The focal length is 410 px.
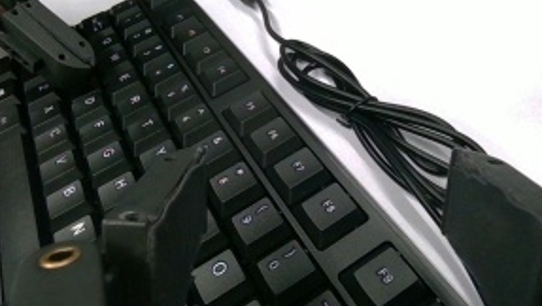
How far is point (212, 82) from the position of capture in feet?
0.595

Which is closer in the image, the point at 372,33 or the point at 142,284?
the point at 142,284

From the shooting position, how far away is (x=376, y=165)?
0.541 ft

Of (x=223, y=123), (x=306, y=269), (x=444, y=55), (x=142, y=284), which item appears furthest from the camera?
(x=444, y=55)

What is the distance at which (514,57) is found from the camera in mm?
189

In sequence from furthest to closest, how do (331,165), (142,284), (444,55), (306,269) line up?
(444,55)
(331,165)
(306,269)
(142,284)

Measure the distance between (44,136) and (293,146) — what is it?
0.114 meters

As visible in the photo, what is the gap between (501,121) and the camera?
0.168 meters

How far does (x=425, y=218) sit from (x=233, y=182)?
7.0 cm

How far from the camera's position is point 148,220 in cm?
6.7

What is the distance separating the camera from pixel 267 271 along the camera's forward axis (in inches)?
4.89

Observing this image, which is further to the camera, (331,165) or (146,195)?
(331,165)

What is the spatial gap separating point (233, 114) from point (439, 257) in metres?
0.093

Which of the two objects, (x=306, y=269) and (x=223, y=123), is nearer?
(x=306, y=269)

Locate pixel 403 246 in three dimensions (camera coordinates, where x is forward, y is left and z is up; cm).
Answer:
(12.2, -4.0, -2.8)

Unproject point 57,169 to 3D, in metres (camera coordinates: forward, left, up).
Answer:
(0.171, 0.087, -0.006)

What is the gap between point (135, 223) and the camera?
0.066 meters

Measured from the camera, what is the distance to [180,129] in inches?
6.63

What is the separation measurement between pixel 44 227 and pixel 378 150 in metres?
0.132

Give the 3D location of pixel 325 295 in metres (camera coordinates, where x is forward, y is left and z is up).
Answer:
(0.116, -0.016, -0.040)

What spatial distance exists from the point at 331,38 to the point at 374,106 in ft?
0.222

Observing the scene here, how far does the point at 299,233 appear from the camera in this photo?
5.24 inches

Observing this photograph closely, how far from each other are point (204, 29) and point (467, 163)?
0.516ft
